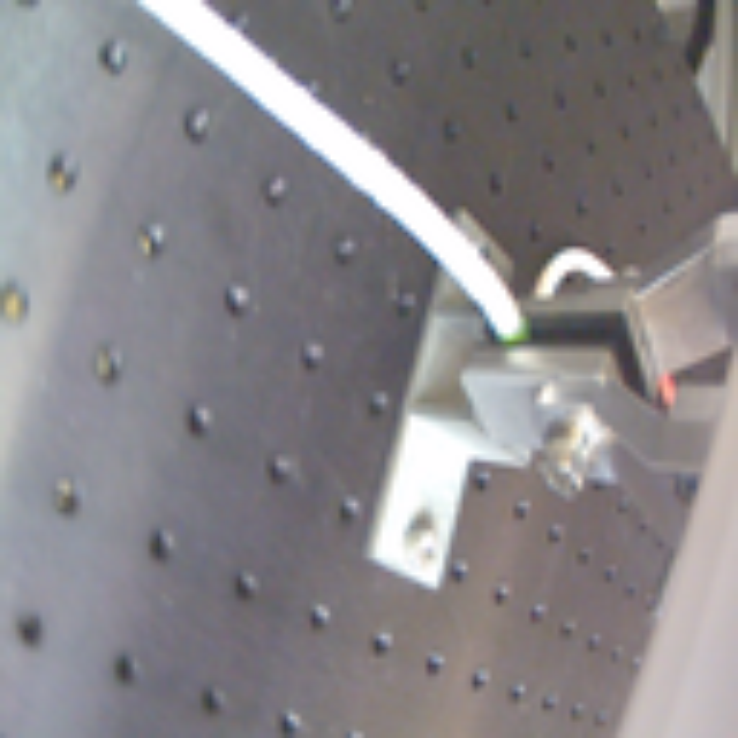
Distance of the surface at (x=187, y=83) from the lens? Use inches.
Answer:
5 inches
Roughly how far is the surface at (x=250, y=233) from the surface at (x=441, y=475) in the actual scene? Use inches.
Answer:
3 inches
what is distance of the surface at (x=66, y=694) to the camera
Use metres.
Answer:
0.12 metres
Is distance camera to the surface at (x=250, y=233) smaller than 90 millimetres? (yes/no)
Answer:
no
